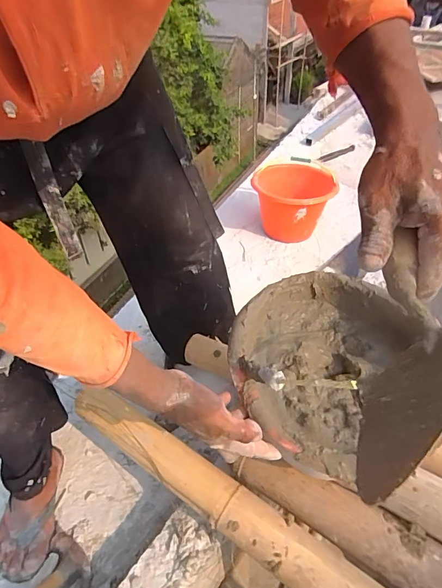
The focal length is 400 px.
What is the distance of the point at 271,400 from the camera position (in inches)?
19.83

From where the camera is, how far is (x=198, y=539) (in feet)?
2.147

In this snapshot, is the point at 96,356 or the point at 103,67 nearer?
the point at 103,67

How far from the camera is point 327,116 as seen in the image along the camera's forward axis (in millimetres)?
2214

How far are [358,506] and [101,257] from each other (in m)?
0.626

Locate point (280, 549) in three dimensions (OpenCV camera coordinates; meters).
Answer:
(0.083, 0.359, 0.559)

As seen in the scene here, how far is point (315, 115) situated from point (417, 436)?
2.345 m

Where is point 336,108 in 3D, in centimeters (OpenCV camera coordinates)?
(65.4, -104.7, 224.5)

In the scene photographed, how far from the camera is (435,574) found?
20.24 inches

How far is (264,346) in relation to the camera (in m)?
0.566

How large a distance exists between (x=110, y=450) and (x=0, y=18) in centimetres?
80.9

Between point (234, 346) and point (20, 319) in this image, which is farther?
point (234, 346)

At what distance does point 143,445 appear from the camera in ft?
2.225

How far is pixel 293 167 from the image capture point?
4.754 feet

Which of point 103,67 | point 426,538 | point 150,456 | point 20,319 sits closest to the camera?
point 103,67

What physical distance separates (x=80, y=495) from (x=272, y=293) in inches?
22.22

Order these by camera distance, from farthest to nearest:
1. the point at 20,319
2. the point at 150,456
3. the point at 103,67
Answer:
the point at 150,456
the point at 20,319
the point at 103,67

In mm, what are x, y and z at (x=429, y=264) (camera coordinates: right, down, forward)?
(149, -21, 285)

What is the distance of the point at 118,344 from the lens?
37.3cm

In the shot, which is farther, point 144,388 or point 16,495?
point 16,495

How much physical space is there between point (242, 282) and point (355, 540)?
2.637ft

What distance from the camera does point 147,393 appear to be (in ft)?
1.254

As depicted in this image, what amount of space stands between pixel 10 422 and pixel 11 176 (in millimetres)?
375
